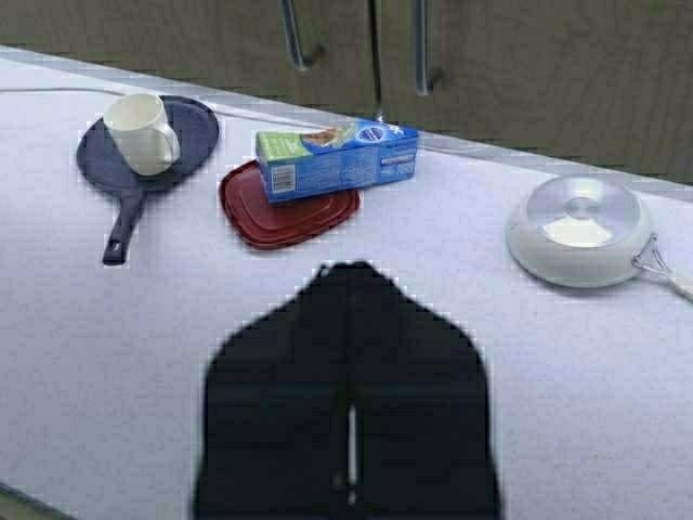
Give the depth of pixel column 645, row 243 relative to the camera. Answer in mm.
724 millimetres
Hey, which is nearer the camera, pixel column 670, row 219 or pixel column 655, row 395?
Pixel column 655, row 395
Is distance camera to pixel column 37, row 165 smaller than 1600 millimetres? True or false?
True
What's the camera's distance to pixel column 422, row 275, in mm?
745 millimetres
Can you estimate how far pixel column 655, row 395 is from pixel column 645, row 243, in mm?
166 millimetres
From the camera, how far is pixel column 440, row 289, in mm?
731 millimetres
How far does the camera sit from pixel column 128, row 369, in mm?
691 millimetres
